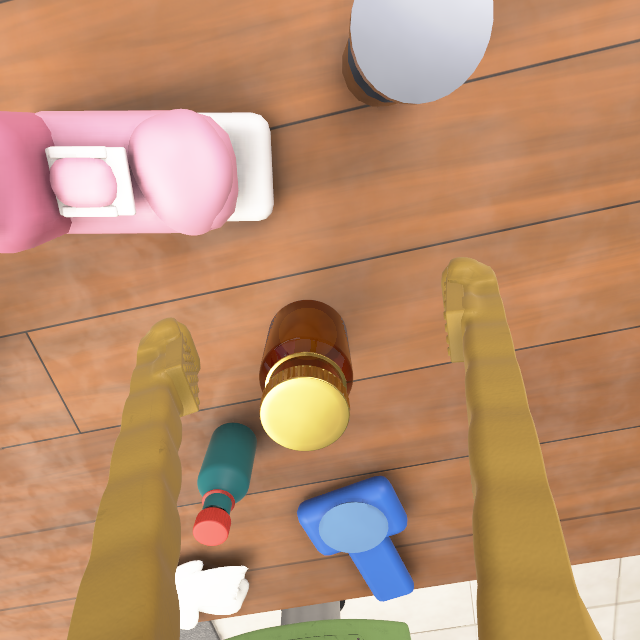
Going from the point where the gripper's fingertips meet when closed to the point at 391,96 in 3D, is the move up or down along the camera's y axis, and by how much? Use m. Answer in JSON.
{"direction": "up", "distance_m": 0.125}

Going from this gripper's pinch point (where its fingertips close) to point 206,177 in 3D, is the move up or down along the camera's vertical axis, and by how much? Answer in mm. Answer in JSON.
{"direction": "up", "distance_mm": 103}

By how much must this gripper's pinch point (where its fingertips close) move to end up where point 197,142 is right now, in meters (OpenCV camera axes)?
(-0.086, -0.126, 0.143)

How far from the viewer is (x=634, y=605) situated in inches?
73.95

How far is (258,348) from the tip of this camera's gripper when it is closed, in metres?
0.329

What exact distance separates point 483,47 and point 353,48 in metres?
0.071

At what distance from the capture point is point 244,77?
0.387 metres

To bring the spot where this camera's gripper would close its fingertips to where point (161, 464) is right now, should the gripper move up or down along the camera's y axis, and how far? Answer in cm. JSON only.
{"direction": "down", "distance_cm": 3.4}

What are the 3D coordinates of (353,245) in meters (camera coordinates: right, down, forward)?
(0.034, -0.075, 0.448)

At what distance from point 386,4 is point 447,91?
2.15 inches

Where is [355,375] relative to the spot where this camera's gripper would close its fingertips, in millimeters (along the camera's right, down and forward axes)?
(42, 65, 335)

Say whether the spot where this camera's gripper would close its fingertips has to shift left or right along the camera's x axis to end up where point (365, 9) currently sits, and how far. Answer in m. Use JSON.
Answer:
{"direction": "right", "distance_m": 0.025}

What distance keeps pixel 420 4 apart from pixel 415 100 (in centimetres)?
4.5

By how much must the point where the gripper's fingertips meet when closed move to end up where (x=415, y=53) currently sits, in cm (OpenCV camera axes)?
(5.3, -14.4, 6.7)

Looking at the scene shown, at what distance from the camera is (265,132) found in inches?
15.00

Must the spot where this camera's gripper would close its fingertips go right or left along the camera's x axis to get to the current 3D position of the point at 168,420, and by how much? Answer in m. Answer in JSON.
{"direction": "left", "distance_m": 0.039}

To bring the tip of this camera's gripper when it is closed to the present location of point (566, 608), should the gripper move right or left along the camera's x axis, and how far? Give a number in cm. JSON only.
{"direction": "right", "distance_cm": 3.1}

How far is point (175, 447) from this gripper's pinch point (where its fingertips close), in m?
0.076

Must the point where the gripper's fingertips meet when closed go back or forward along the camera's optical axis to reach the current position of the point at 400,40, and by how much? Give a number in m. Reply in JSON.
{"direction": "forward", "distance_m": 0.064}

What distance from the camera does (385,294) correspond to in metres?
0.469
